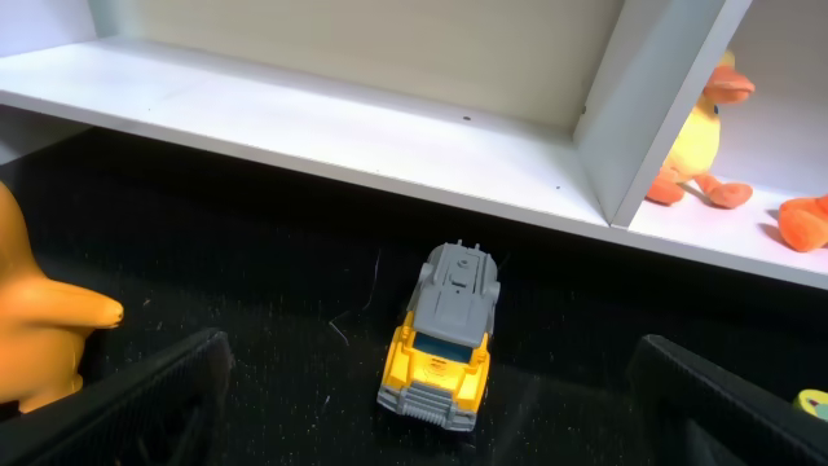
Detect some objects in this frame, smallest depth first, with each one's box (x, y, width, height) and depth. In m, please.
1. orange toy figure: [0, 183, 123, 230]; 0.193 m
2. yellow gray toy truck: [378, 242, 121, 189]; 0.226 m
3. orange toy figure: [779, 195, 49, 57]; 0.309 m
4. white shelf: [629, 186, 199, 103]; 0.310 m
5. yellow duck plush toy: [647, 52, 107, 156]; 0.324 m
6. white shelf: [0, 39, 607, 197]; 0.345 m
7. white shelf: [89, 0, 535, 129]; 0.417 m

